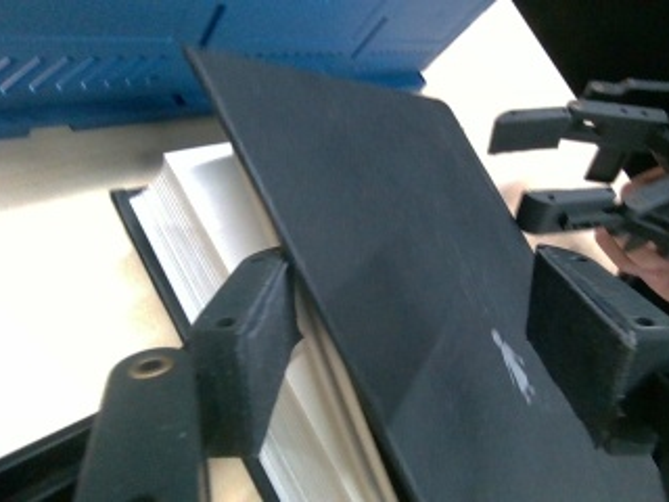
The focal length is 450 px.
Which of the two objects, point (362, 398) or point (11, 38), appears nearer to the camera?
point (362, 398)

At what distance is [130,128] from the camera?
153 mm

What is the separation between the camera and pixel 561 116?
0.725 ft

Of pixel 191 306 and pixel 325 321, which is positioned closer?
pixel 325 321

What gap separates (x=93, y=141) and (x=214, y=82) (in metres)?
0.068

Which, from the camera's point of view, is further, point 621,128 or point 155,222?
point 621,128

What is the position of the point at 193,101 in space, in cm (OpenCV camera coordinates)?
(-5.0, -5.3, 16.4)

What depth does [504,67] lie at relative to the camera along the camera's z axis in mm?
389

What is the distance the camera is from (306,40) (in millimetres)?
172

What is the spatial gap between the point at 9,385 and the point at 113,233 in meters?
0.046

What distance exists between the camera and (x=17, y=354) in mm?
111

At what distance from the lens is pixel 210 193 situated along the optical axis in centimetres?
11.8

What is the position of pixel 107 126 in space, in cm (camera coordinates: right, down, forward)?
(-7.1, -3.9, 14.8)

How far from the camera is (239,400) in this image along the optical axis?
0.067 m

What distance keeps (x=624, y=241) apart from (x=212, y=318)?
231 mm

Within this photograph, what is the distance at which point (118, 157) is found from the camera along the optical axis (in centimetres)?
14.6

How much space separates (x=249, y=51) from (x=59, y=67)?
6.0 cm
